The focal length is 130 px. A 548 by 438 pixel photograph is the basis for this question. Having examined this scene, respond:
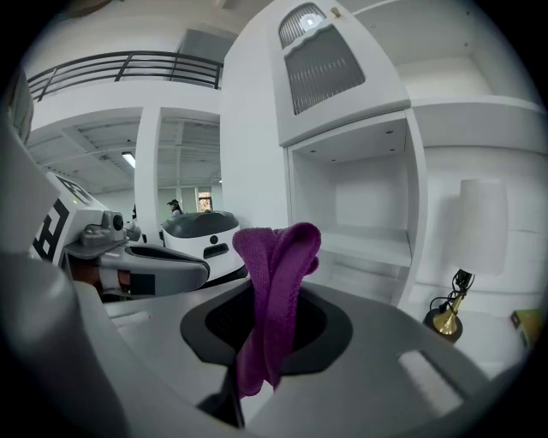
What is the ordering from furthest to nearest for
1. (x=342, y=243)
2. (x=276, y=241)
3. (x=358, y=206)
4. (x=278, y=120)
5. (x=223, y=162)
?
(x=223, y=162) > (x=358, y=206) > (x=278, y=120) > (x=342, y=243) > (x=276, y=241)

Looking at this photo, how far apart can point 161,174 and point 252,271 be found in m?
5.210

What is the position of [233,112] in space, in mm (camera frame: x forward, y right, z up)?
(1097, -402, 1053)

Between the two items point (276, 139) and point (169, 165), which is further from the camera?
point (169, 165)

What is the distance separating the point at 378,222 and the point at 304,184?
0.289 m

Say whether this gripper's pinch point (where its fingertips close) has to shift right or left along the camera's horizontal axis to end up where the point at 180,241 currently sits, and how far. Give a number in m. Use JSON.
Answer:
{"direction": "left", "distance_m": 0.512}

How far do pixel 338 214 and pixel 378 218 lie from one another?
15.0 centimetres

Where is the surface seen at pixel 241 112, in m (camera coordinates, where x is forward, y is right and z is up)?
(0.961, -0.272, 0.913)

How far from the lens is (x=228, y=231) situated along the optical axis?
2.670 feet

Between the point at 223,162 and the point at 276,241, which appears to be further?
the point at 223,162

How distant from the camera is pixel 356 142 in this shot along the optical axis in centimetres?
24.3

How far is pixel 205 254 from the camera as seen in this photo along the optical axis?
0.698 meters

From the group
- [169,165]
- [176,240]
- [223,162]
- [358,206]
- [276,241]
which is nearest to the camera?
[276,241]

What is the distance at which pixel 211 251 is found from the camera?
72.3cm

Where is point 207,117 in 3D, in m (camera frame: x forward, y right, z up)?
(1.388, -0.870, 1.306)

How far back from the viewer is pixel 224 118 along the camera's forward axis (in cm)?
128.5

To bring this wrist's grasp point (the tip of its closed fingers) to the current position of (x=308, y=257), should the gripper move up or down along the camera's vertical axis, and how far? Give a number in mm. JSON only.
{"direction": "up", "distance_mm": 22}

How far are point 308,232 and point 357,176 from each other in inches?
16.83

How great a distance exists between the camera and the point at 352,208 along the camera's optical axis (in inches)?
16.87

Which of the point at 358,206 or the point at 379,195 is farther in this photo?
the point at 358,206

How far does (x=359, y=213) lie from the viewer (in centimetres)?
41.1

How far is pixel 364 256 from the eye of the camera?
0.208 meters

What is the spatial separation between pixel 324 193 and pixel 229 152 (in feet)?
3.809

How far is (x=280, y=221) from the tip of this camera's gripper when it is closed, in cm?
64.4

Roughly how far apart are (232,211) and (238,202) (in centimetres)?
19.1

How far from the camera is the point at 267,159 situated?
77.1cm

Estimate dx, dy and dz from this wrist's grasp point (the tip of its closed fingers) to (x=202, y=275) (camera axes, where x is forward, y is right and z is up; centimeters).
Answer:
(0.5, -6.2, -0.7)
